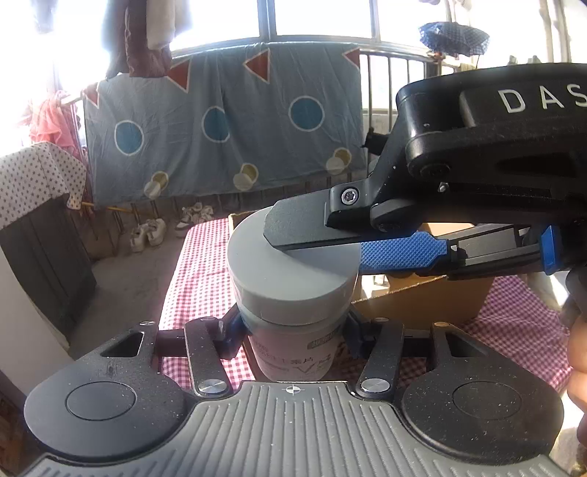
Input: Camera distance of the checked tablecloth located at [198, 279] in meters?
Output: Roughly 0.42 m
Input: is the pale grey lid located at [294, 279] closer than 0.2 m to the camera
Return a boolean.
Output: True
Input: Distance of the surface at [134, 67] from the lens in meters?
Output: Roughly 0.76 m
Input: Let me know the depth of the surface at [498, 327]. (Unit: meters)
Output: Roughly 0.27 m
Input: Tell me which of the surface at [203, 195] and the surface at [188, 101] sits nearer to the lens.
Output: The surface at [188, 101]
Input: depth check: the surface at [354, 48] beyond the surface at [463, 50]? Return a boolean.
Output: True
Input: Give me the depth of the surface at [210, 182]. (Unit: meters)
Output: Roughly 1.51 m
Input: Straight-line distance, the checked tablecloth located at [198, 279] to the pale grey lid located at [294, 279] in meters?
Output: Roughly 0.37 m
